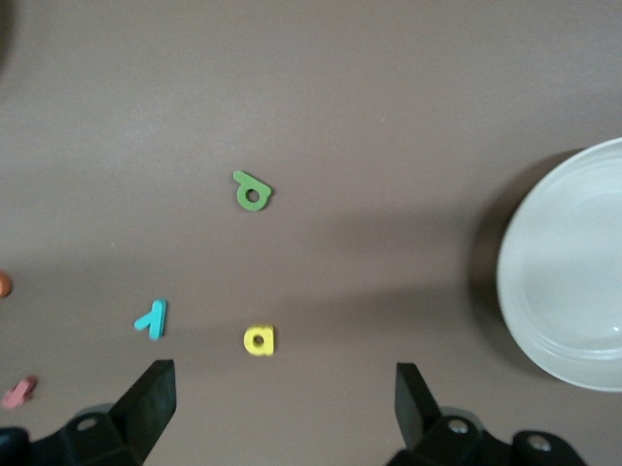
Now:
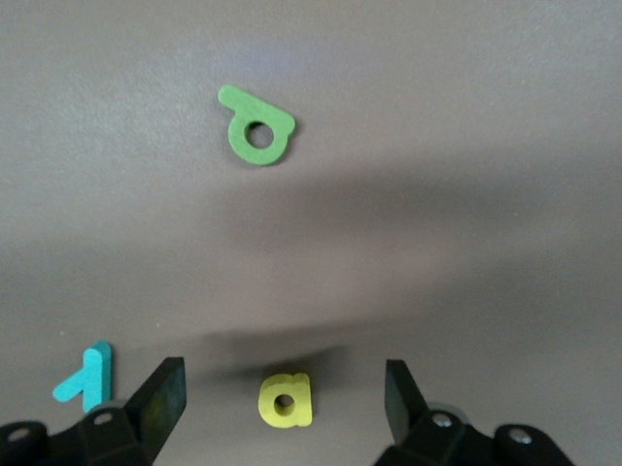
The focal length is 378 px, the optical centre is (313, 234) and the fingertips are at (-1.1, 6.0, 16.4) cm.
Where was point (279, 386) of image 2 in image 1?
[255, 330]
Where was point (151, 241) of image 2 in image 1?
[192, 246]
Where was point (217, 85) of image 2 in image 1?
[233, 169]
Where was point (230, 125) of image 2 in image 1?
[238, 190]
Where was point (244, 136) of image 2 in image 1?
[245, 195]
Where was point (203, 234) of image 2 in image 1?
[220, 244]
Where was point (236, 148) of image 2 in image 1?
[240, 201]
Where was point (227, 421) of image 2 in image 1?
[226, 348]
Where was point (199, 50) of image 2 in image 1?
[225, 151]
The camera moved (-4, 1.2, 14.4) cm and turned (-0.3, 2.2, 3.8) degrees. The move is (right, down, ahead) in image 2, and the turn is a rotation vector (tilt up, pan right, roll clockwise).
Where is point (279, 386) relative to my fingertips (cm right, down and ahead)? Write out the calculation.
In image 1: (255, 330)
Lens distortion: small
Without the rotation = (255, 330) rotated by (0.3, -2.2, -3.8) degrees = (247, 333)
Parallax in y = 333 − 386 = -53 px
Pixels from centre = 333 − 234 = 99 px
Depth = (focal length × move down − pixels from centre × move ahead) ÷ parallax = (378 × 1.2 − 99 × 14.4) ÷ (-53) = (453.6 − 1425.6) ÷ (-53) = -972 ÷ (-53) = 18.3 cm
Right of the camera = (x − centre x) × depth ÷ focal length = (279 − 313) × 18.3 ÷ 378 = -1.6 cm
Down from the camera = (y − centre y) × depth ÷ focal length = (386 − 234) × 18.3 ÷ 378 = 7.4 cm
Offset = (right, down, depth) − fingertips = (-1.6, 7.4, 18.3) − (-1.1, 6.0, 16.4) = (-0.5, 1.4, 1.9) cm
Between the fingers? no
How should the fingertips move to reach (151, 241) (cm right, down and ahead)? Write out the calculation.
In image 1: (192, 246)
Lens distortion: small
Without the rotation = (192, 246) rotated by (0.3, -2.2, -3.8) degrees = (177, 253)
Parallax in x = 177 − 151 = 26 px
Pixels from centre = 177 − 313 = -136 px
Depth = (focal length × move right − pixels from centre × move ahead) ÷ parallax = (378 × (-4) − (-136) × 14.4) ÷ 26 = (-1512 − (-1958.4)) ÷ 26 = 446.4 ÷ 26 = 17.2 cm
Right of the camera = (x − centre x) × depth ÷ focal length = (151 − 313) × 17.2 ÷ 378 = -7.4 cm
Down from the camera = (y − centre y) × depth ÷ focal length = (241 − 234) × 17.2 ÷ 378 = 0.3 cm
Offset = (right, down, depth) − fingertips = (-7.4, 0.3, 17.2) − (-1.1, 6.0, 16.4) = (-6.3, -5.7, 0.8) cm
Between the fingers? no
